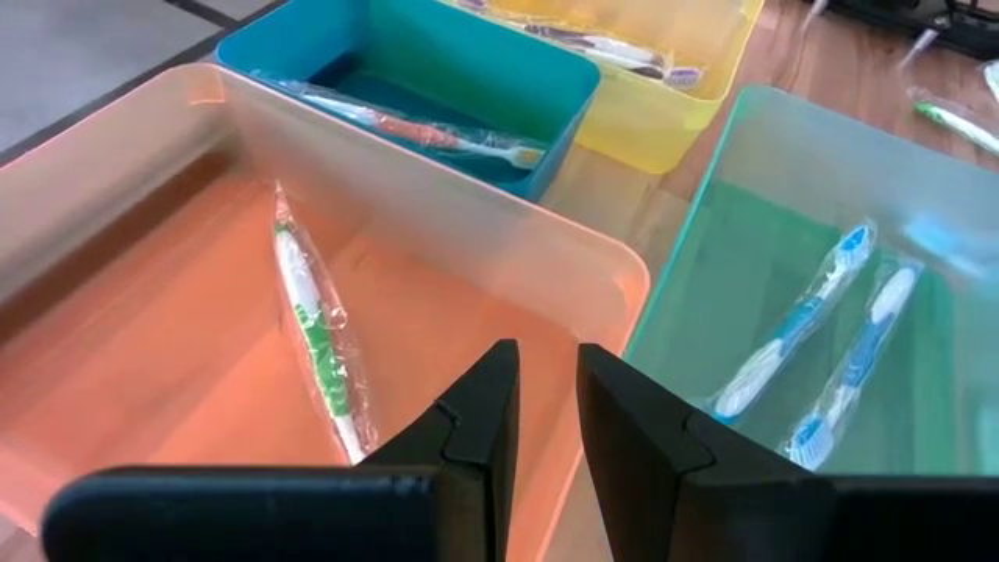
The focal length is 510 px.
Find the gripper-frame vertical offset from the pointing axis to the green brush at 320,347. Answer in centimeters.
down: 5.5
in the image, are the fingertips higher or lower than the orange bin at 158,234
lower
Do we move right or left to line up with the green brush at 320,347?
left
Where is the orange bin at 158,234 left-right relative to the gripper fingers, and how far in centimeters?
left: 19.9
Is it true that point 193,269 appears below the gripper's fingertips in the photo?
no
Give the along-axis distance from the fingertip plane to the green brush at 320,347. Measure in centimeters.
12.0
